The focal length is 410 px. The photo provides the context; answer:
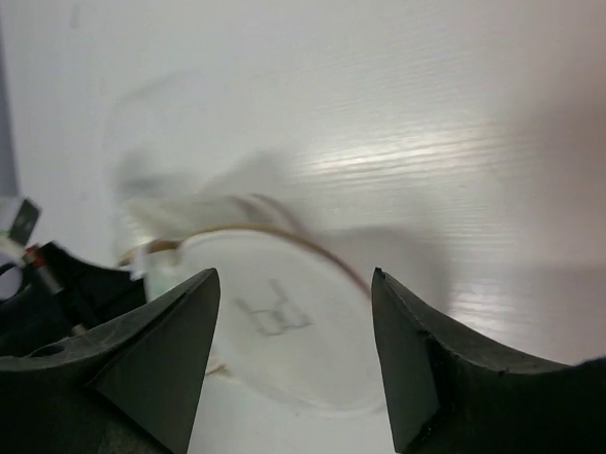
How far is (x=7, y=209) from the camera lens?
36.6cm

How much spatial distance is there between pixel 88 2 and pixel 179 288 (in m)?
0.501

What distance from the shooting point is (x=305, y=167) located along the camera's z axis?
0.305 m

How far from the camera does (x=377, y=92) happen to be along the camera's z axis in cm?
26.4

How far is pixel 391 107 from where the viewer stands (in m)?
0.259

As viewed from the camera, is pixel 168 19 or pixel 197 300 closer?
pixel 197 300

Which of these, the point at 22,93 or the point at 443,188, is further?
the point at 22,93

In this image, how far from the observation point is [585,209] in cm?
20.0

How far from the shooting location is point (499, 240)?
0.226m

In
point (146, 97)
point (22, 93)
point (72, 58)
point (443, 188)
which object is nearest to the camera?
point (443, 188)

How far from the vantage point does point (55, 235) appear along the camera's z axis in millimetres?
596

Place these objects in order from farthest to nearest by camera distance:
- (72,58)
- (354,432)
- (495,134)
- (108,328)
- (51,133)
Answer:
(51,133) → (72,58) → (354,432) → (495,134) → (108,328)

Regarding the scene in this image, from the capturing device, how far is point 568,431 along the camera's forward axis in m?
0.040

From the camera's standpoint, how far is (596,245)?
199mm

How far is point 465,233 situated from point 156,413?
0.200 metres

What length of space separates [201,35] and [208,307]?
1.009 ft

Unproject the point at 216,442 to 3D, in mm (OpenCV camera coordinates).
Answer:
(-87, 217, 405)

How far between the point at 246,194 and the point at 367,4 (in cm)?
16.9

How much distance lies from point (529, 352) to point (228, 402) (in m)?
0.276

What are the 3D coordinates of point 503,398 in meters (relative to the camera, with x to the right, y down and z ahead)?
(0.024, 0.020, 0.047)

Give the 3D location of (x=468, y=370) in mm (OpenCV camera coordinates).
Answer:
(25, 22, 60)

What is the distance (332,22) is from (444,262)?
179 millimetres

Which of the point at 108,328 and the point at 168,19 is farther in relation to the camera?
the point at 168,19
